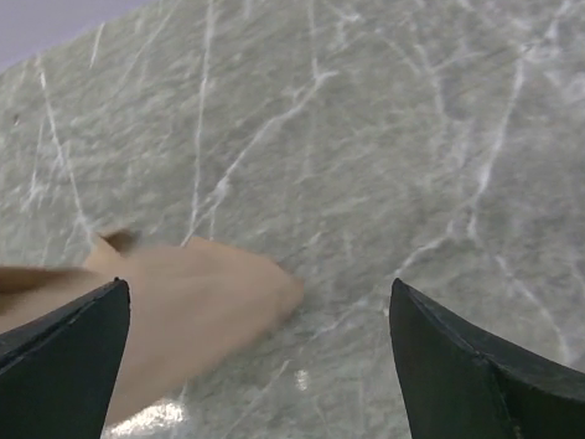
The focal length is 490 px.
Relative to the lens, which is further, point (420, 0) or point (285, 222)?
point (420, 0)

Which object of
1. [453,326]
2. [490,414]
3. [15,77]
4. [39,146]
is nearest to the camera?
[490,414]

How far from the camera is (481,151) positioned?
39.4cm

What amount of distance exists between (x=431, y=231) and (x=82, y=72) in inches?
16.91

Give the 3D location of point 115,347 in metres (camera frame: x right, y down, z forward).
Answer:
(-0.050, 0.037, 0.135)

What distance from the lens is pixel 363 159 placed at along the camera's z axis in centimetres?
41.9

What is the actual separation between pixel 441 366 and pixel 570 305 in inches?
11.23

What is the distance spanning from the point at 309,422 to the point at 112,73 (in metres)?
0.422

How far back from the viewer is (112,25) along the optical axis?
0.569 m

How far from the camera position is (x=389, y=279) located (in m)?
0.376

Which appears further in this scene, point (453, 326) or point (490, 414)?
point (453, 326)

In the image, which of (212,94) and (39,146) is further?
(39,146)

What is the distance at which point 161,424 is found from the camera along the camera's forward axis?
0.383m

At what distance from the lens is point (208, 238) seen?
1.419 feet

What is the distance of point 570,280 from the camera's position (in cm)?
34.3

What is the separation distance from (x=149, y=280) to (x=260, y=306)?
0.105 m

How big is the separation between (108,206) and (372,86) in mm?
277

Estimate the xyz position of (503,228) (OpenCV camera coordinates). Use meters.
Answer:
(0.157, 0.007, 0.367)

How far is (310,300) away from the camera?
38.7 cm

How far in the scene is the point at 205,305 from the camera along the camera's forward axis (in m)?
0.399

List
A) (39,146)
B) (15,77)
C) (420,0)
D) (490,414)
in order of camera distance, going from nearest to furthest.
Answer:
(490,414) → (420,0) → (39,146) → (15,77)

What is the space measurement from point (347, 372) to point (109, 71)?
0.416 meters

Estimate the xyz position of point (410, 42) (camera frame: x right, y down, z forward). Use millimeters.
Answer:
(107, -160, 449)
